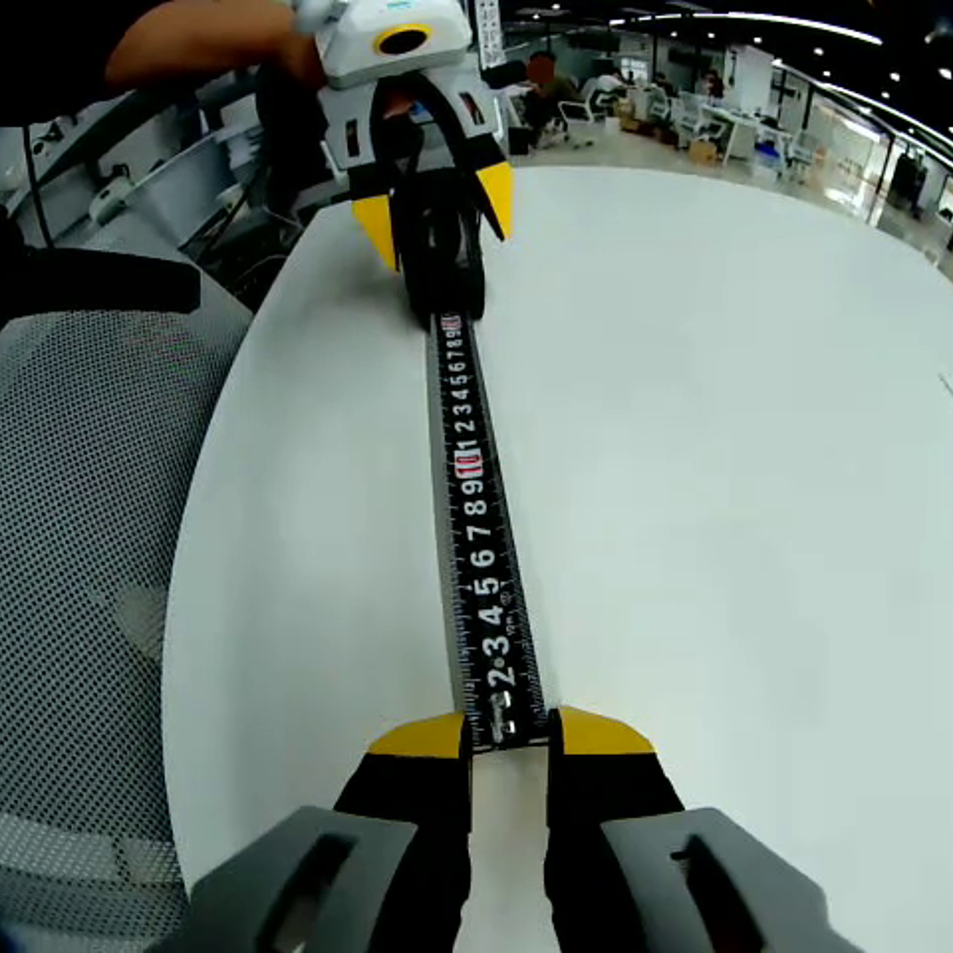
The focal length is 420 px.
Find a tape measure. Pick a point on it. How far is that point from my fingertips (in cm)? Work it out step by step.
Where the fingertips would meet: pixel (525, 695), depth: about 12.5 cm
Tape measure: pixel (503, 705), depth: about 10.9 cm
Forward = object depth - fingertip depth = 10.9 - 12.5 = -1.6 cm
Right of the fingertips: about -0.7 cm
Down from the fingertips: about -0.5 cm
Straight-line distance = sqrt(forward^2 + right^2 + down^2) = sqrt((-1.6)^2 + (-0.7)^2 + (-0.5)^2) = 1.8 cm
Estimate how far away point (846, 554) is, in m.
0.14
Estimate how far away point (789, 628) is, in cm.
13.2
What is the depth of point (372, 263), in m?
0.27
